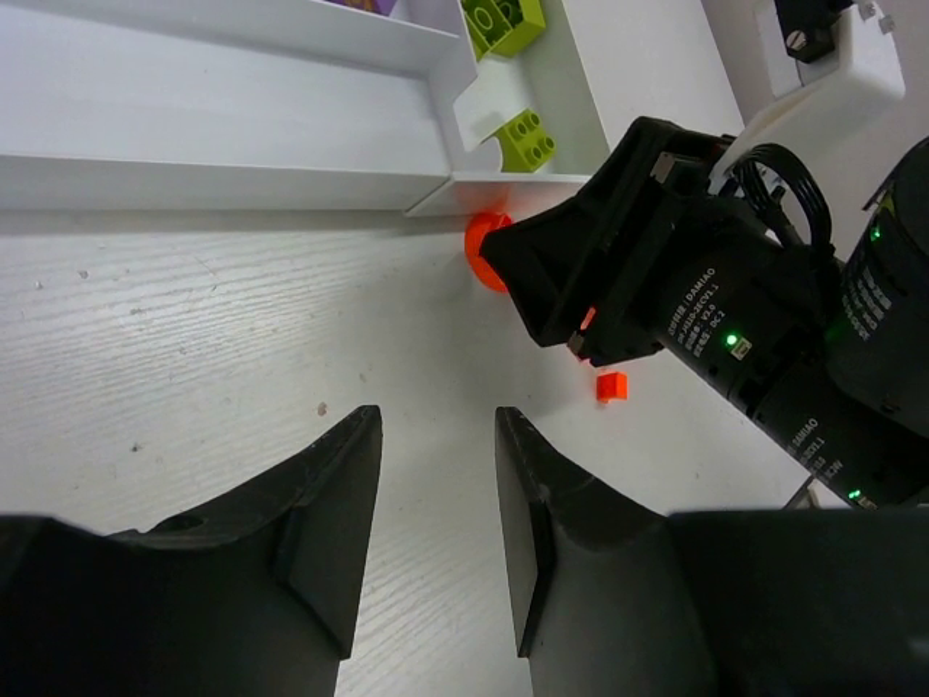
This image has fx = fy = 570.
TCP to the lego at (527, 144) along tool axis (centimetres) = 22
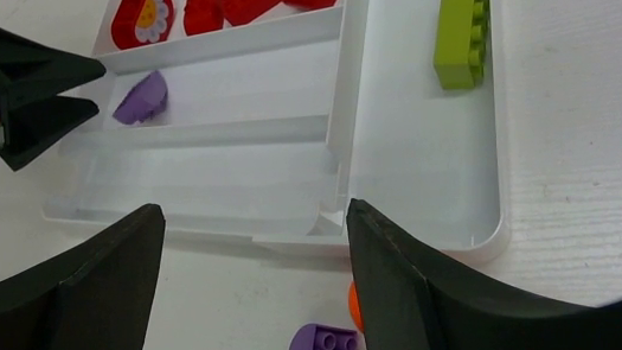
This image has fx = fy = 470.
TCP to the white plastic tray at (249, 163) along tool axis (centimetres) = 14
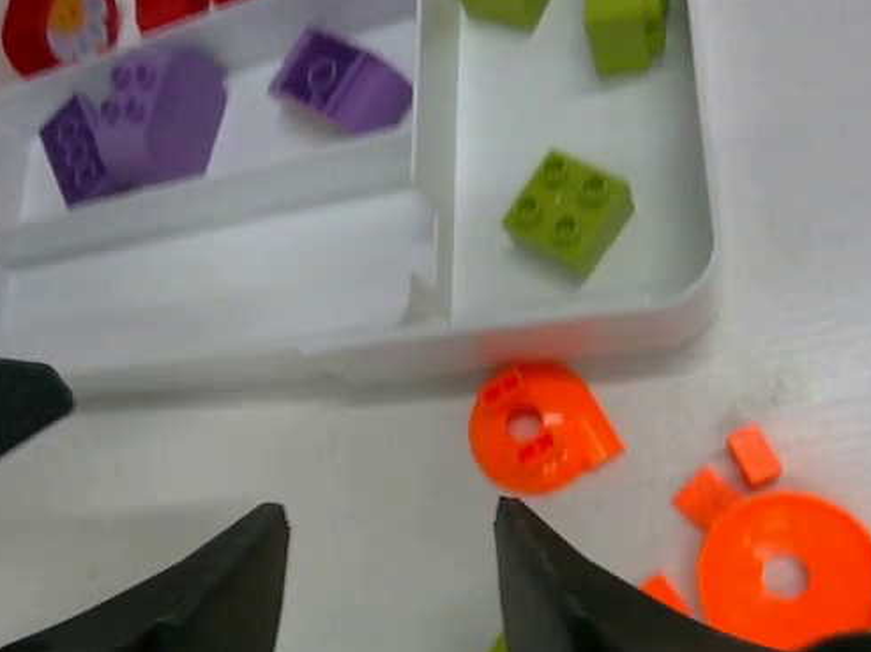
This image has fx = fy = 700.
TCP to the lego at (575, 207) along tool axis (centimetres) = 12
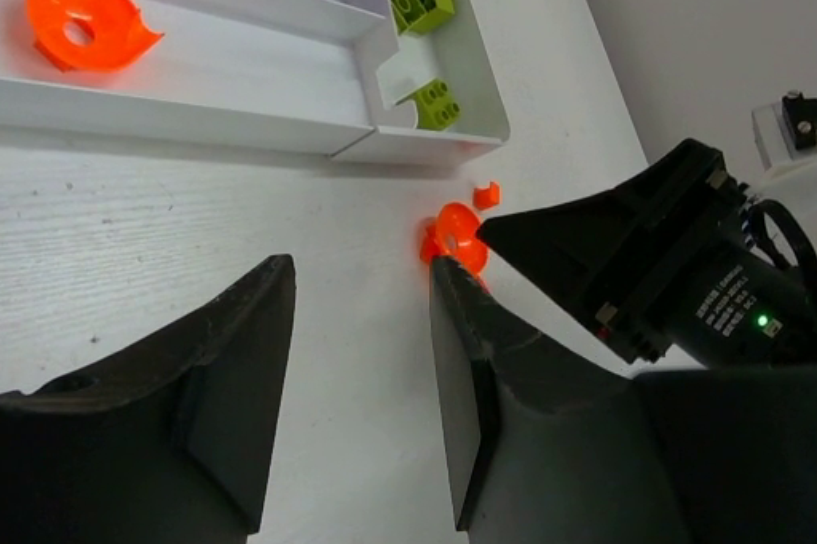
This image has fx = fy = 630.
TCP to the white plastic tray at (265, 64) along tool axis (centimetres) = 19
